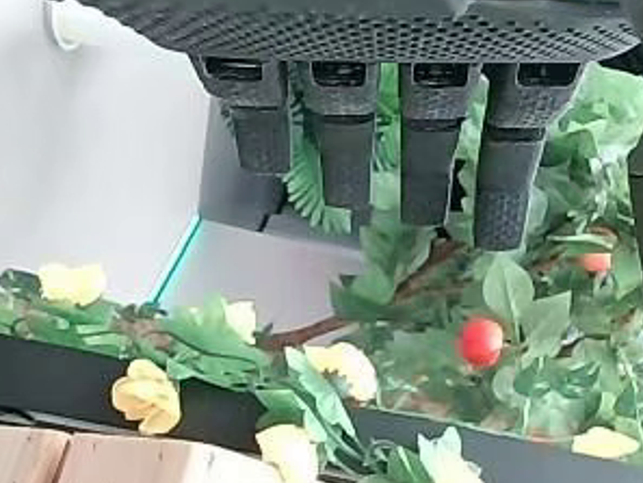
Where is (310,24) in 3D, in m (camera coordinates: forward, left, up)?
(0.083, 0.001, 0.027)

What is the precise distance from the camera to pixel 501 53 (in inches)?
3.49

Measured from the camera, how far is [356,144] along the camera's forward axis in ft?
0.556

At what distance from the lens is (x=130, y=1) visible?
6.6cm

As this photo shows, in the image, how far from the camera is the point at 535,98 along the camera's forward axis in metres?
0.130

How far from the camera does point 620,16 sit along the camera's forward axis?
0.245 ft

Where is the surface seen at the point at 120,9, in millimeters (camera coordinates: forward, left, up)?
(70, 20, 24)

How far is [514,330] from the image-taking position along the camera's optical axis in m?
1.104

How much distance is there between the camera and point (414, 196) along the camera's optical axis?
0.582ft

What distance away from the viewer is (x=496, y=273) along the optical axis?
3.718 ft

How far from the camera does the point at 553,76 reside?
116 mm
